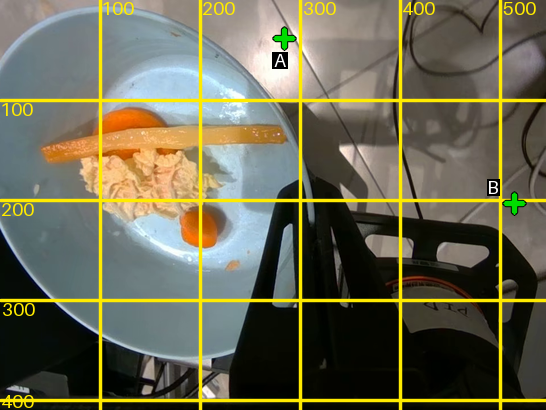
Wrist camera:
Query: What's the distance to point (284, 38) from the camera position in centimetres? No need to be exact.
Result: 72 cm
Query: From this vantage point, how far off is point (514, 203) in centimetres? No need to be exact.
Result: 74 cm
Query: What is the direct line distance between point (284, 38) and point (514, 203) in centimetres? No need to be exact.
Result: 57 cm
